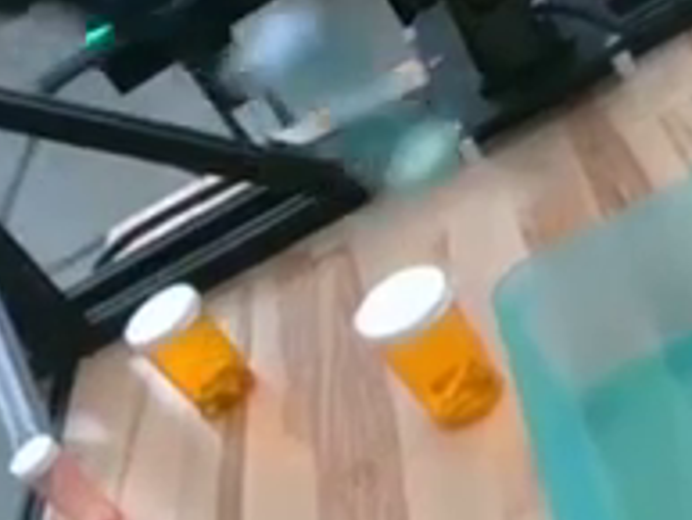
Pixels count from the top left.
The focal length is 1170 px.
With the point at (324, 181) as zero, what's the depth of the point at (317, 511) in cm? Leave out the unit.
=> -22.4
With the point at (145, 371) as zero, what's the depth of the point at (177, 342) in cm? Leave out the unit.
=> -10.9
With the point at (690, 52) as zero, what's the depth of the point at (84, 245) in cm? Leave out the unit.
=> 22.3
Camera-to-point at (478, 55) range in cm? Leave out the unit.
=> 73.7
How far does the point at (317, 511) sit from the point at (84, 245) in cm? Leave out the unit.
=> 43.6
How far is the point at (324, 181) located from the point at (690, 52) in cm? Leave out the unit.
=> 24.4
